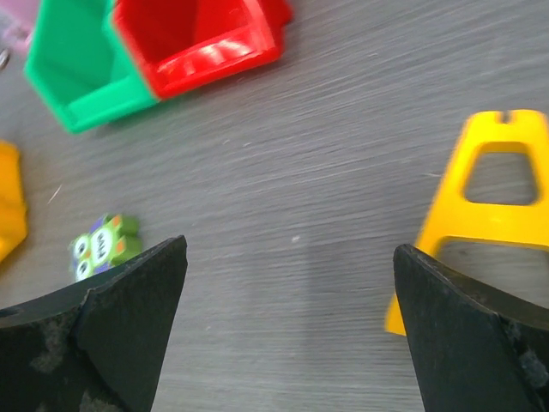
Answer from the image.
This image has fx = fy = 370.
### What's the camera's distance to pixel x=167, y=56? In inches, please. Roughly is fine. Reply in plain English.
In camera coordinates, pixel x=167, y=56 has a depth of 13 inches.

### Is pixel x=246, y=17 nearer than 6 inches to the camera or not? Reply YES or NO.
NO

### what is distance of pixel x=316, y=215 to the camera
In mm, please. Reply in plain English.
The estimated depth of pixel x=316, y=215 from the camera is 248 millimetres.

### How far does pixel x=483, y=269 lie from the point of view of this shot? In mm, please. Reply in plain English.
The z-distance from the camera to pixel x=483, y=269 is 188 millimetres.

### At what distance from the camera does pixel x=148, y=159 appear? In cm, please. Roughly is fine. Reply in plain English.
The distance between the lens and pixel x=148, y=159 is 35 centimetres.

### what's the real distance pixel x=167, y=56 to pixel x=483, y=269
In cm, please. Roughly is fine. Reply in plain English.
Pixel x=167, y=56 and pixel x=483, y=269 sit about 30 centimetres from each other.

